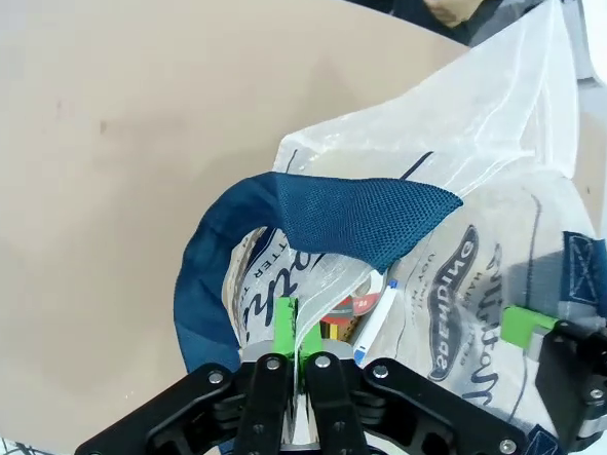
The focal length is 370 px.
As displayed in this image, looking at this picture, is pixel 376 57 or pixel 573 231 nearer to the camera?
pixel 573 231

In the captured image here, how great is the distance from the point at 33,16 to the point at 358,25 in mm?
370

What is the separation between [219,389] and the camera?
0.098 meters

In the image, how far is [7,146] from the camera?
294 mm

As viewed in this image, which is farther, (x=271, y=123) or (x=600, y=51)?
(x=600, y=51)

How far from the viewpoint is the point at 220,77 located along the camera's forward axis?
349 mm

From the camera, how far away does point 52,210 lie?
319mm

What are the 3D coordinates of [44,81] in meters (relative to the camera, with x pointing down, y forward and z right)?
(-0.151, 0.297, -0.267)

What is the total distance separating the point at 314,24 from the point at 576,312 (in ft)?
1.198

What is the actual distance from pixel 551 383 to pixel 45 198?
429 millimetres

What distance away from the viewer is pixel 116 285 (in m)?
0.347

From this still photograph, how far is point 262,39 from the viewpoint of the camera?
1.163ft

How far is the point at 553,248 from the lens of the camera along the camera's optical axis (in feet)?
0.581

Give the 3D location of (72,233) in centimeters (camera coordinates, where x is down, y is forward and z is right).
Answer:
(0.6, 32.8, -23.4)

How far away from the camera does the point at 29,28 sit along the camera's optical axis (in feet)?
0.919

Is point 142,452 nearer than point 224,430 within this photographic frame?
Yes

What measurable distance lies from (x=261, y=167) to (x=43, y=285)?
0.266 m

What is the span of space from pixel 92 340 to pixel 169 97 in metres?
0.269

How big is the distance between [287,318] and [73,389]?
369 millimetres

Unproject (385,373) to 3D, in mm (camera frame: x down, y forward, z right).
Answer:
(42, 101, 24)

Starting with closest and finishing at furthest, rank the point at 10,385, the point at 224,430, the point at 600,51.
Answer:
1. the point at 224,430
2. the point at 10,385
3. the point at 600,51

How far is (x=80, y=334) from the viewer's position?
1.120 ft

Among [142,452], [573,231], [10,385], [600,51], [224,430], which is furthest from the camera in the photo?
[600,51]
